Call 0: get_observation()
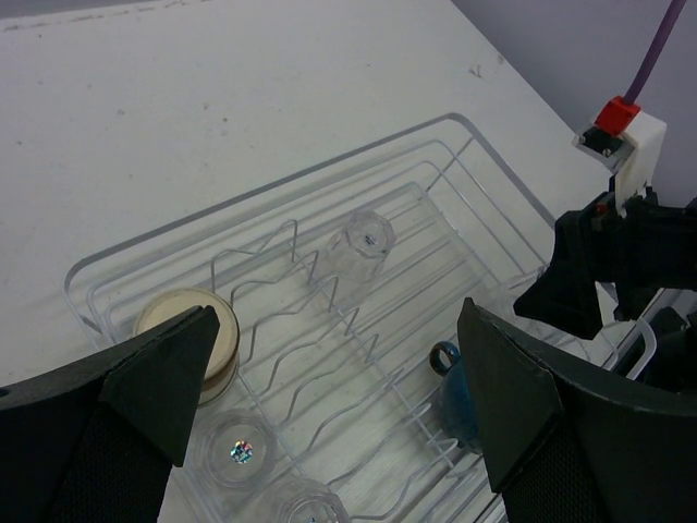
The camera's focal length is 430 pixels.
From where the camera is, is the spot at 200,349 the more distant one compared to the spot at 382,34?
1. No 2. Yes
1
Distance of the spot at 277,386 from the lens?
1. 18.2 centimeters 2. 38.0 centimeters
2
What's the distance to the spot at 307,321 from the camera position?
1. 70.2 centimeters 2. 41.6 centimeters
2
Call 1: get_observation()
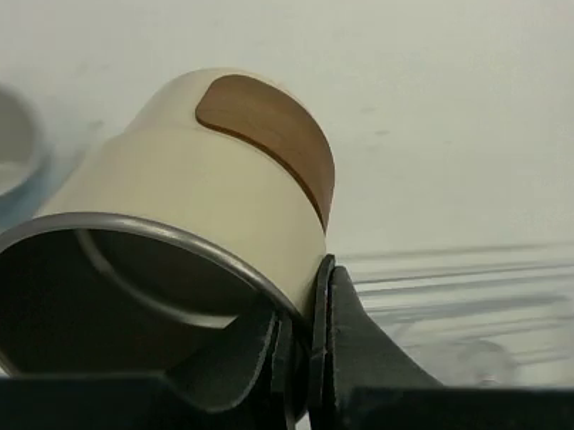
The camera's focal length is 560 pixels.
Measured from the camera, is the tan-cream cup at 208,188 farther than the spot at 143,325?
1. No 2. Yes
1
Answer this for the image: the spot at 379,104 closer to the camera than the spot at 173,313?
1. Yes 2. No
2
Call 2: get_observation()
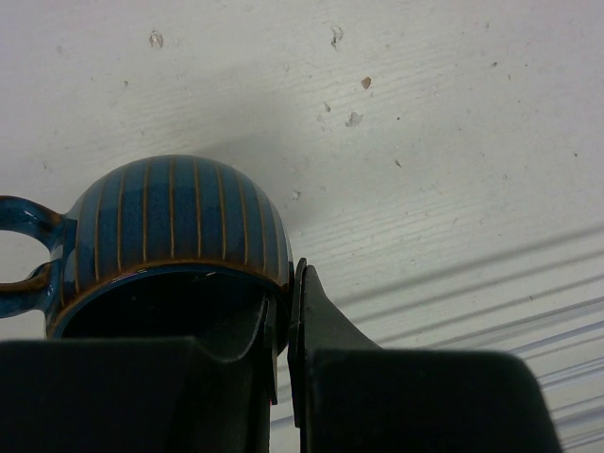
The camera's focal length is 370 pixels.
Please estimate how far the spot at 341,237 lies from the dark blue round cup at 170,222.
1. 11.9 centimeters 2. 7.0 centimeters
1
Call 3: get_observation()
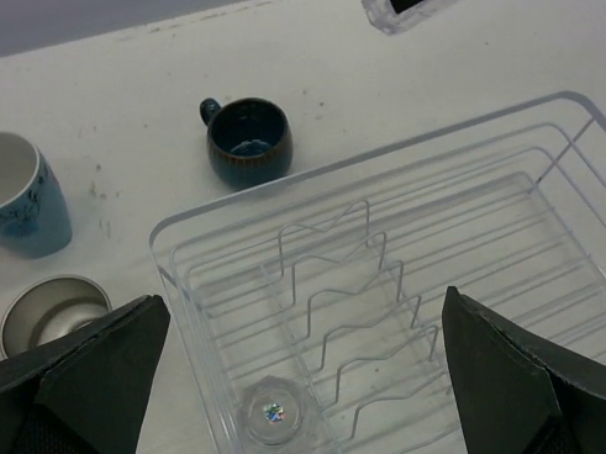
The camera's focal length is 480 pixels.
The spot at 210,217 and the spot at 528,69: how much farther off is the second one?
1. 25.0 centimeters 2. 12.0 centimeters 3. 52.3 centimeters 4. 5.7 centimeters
2
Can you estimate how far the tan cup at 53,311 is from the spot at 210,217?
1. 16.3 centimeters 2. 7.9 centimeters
1
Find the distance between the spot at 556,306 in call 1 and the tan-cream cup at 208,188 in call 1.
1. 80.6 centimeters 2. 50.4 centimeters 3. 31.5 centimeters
2
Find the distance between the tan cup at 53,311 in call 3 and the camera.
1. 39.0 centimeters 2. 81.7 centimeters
1
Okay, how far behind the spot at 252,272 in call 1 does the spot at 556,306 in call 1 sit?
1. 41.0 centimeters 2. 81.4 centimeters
1
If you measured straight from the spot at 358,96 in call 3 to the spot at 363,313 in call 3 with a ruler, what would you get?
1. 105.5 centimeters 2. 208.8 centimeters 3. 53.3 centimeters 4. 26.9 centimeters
4
